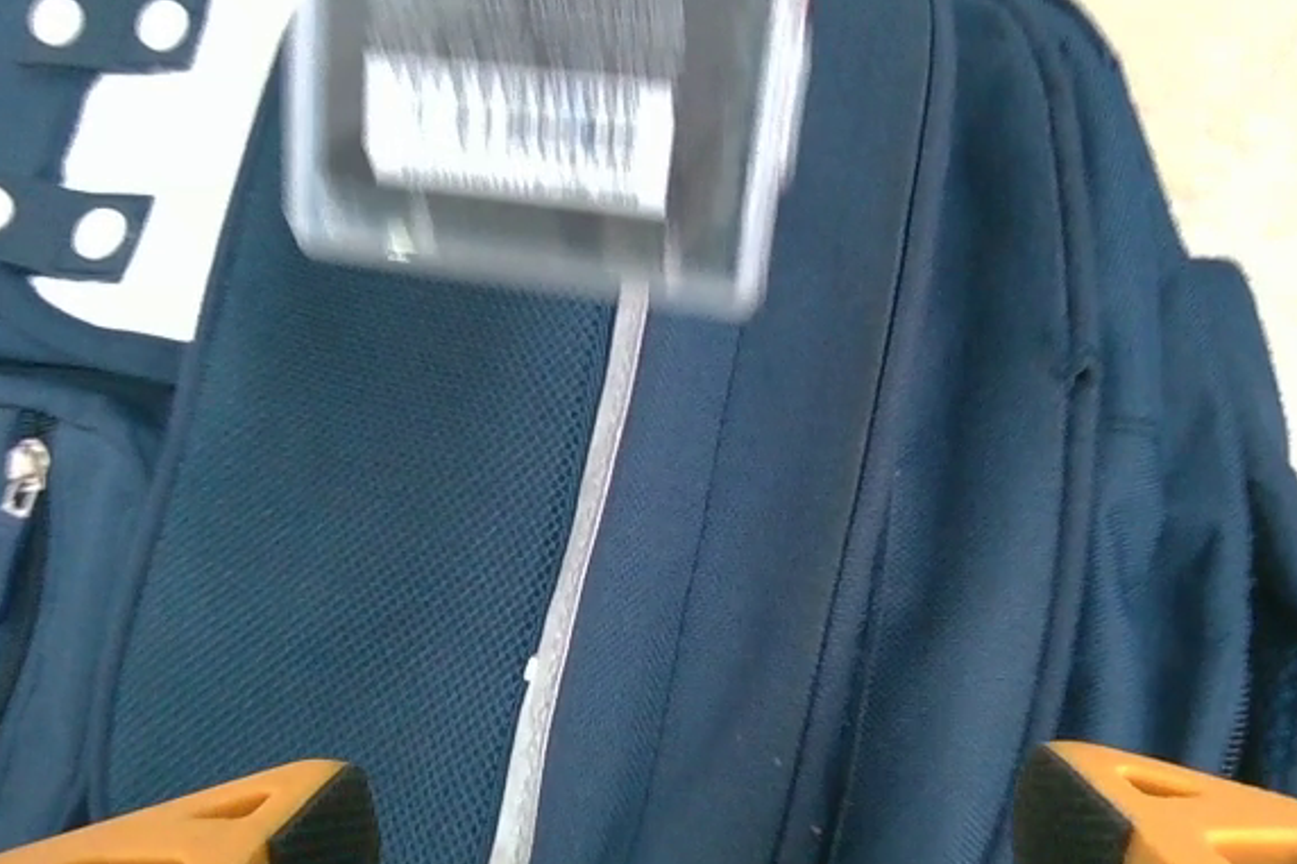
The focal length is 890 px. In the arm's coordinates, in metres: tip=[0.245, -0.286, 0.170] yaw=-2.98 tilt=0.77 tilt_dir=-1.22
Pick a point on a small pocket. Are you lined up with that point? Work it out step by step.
Small pocket: at (55, 454)
Going straight down, the gripper lands at: (742, 773)
Error right in the image ≈ -0.179 m
Error up in the image ≈ 0.073 m
Image right, in the arm's axes = (cos(yaw), sin(yaw)) = (cos(-2.98), sin(-2.98)) = (-0.987, -0.161)
Image up, in the arm's axes = (-sin(yaw), cos(yaw)) = (0.161, -0.987)
Move = error right * image right + error up * image up = -0.179 * (-0.987, -0.161) + 0.073 * (0.161, -0.987) = (0.188, -0.043) m
New position = tip + move = (0.245, -0.286) + (0.188, -0.043) = (0.433, -0.329) m
Length of the move = sqrt(0.188^2 + (-0.043)^2) = 0.193 m
Lined up (within 0.02 m)? 0.193 >= 0.02, so no
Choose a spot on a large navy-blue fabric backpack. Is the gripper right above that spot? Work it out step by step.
Large navy-blue fabric backpack: at (690, 624)
Going straight down, the gripper lands at: (742, 773)
Error right in the image ≈ -0.009 m
Error up in the image ≈ 0.024 m
Image right, in the arm's axes = (cos(yaw), sin(yaw)) = (cos(-2.98), sin(-2.98)) = (-0.987, -0.161)
Image up, in the arm's axes = (-sin(yaw), cos(yaw)) = (0.161, -0.987)
Move = error right * image right + error up * image up = -0.009 * (-0.987, -0.161) + 0.024 * (0.161, -0.987) = (0.013, -0.022) m
New position = tip + move = (0.245, -0.286) + (0.013, -0.022) = (0.258, -0.308) m
Length of the move = sqrt(0.013^2 + (-0.022)^2) = 0.026 m
Lined up (within 0.02 m)? 0.026 >= 0.02, so no
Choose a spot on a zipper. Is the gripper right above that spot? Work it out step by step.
Zipper: at (10, 563)
Going straight down, the gripper lands at: (742, 773)
Error right in the image ≈ -0.191 m
Error up in the image ≈ 0.046 m
Image right, in the arm's axes = (cos(yaw), sin(yaw)) = (cos(-2.98), sin(-2.98)) = (-0.987, -0.161)
Image up, in the arm's axes = (-sin(yaw), cos(yaw)) = (0.161, -0.987)
Move = error right * image right + error up * image up = -0.191 * (-0.987, -0.161) + 0.046 * (0.161, -0.987) = (0.196, -0.015) m
New position = tip + move = (0.245, -0.286) + (0.196, -0.015) = (0.441, -0.301) m
Length of the move = sqrt(0.196^2 + (-0.015)^2) = 0.197 m
Lined up (within 0.02 m)? 0.197 >= 0.02, so no
